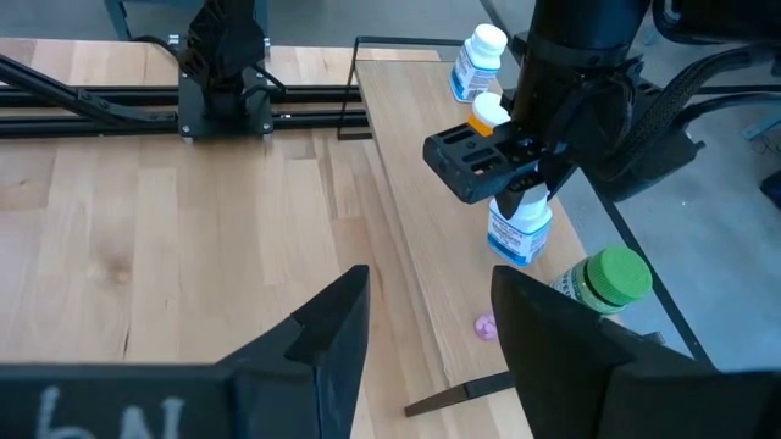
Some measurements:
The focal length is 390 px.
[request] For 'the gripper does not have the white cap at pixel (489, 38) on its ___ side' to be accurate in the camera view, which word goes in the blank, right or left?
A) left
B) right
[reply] A)
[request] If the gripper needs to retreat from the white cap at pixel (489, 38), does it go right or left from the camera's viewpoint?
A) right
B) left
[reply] B)
